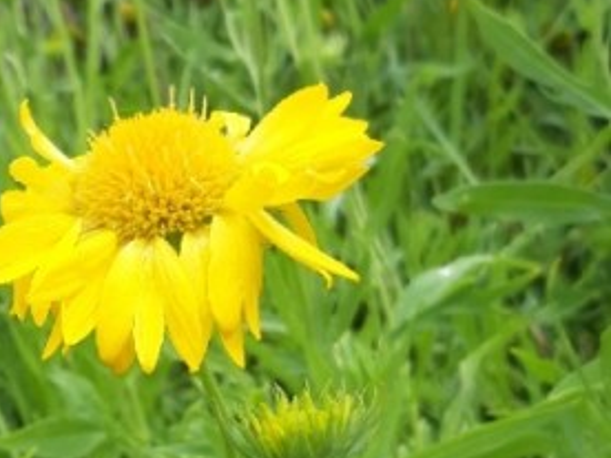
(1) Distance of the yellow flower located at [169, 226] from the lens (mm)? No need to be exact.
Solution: 496 millimetres.
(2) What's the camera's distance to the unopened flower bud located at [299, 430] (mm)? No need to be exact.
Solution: 474 millimetres.
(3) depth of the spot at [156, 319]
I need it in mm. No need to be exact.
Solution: 479 millimetres.
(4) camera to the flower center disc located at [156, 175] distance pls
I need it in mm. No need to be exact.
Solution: 501 millimetres.
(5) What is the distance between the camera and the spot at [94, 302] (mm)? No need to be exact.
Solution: 492 millimetres.
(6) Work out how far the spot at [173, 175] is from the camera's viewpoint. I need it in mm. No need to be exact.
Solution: 501 millimetres.
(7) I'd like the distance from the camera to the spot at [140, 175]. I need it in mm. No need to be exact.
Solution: 502 millimetres.
